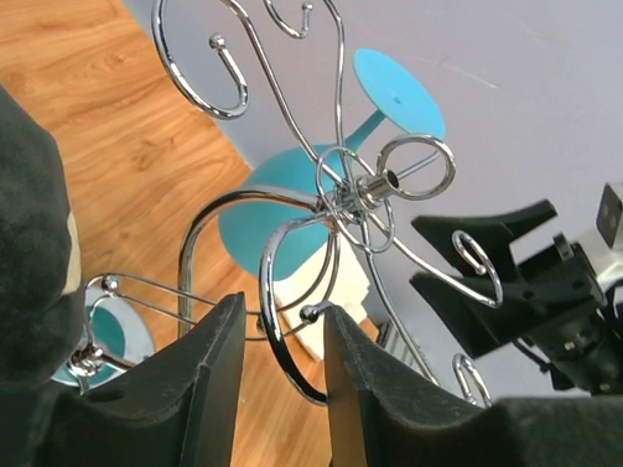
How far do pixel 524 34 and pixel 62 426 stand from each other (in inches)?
26.24

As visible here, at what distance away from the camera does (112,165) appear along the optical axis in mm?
540

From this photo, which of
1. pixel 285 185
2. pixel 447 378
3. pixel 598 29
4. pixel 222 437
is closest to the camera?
pixel 222 437

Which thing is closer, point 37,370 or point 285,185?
point 37,370

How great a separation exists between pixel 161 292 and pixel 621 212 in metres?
0.42

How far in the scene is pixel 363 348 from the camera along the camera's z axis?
0.333 ft

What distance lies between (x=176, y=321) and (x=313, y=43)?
1.388 feet

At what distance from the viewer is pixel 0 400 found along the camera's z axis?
0.105 feet

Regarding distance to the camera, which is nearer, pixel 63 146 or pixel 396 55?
pixel 63 146

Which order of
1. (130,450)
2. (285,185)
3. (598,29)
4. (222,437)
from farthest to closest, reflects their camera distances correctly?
(598,29)
(285,185)
(222,437)
(130,450)

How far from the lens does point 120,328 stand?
43.5cm

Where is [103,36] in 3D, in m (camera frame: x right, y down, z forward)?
(-0.270, -0.256, 0.618)

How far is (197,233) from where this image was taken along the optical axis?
29.0 cm

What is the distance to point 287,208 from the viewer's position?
1.148 feet

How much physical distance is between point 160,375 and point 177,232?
507mm

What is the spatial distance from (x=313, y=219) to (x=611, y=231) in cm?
27.7

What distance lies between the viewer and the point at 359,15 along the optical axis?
64.4cm

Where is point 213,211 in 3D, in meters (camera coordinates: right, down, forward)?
(-0.056, -0.013, 0.274)

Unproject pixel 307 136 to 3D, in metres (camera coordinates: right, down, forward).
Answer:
(-0.007, -0.148, 0.750)

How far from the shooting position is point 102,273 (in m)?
0.47

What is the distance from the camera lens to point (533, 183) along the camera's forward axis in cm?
66.7

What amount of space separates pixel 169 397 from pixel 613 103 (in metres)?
0.67

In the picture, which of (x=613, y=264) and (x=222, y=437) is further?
(x=613, y=264)
